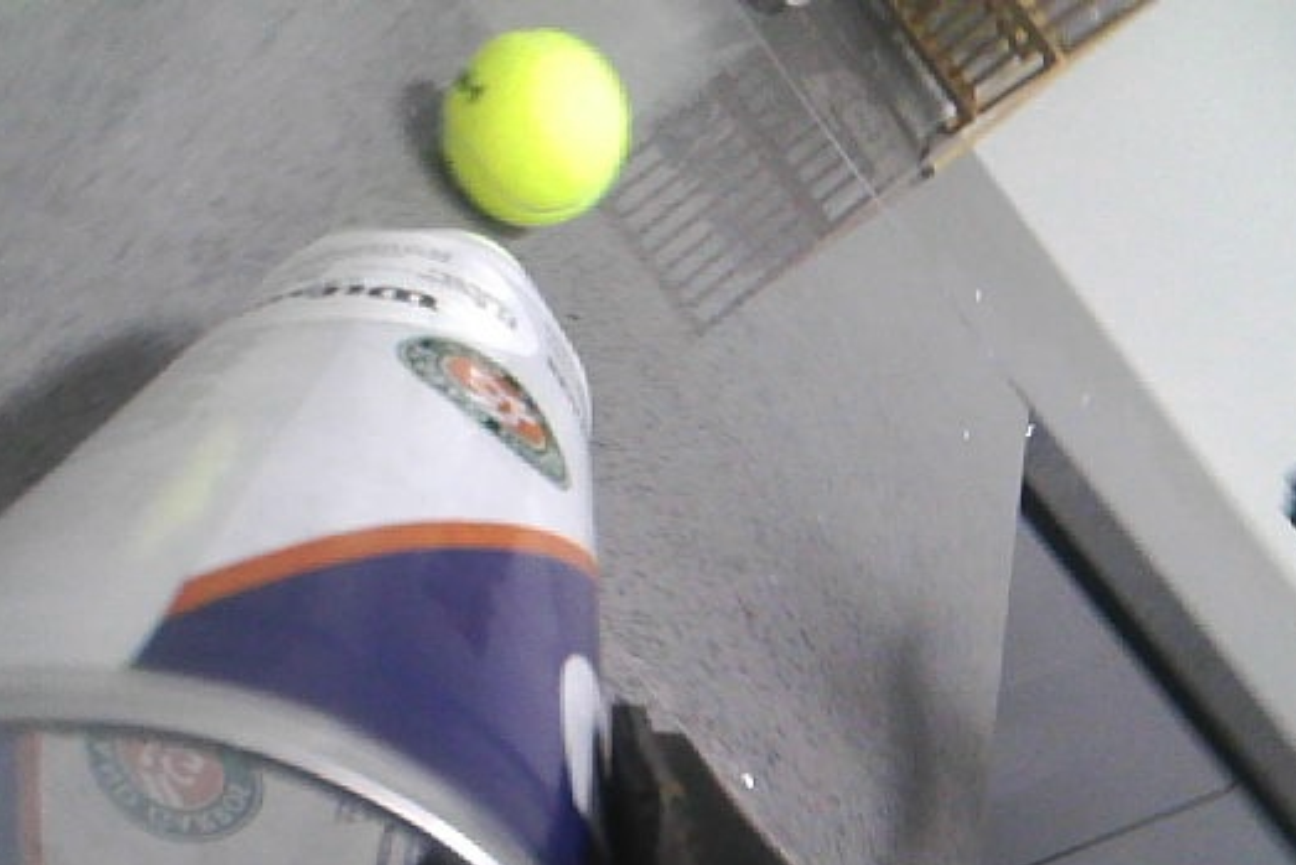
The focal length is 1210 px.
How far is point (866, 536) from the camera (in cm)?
59.4
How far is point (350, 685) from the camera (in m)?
0.094
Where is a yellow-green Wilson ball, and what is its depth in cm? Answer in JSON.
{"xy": [538, 105], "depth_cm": 40.6}
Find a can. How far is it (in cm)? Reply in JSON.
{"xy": [263, 663], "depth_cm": 9.3}
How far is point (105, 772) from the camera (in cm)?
14.5
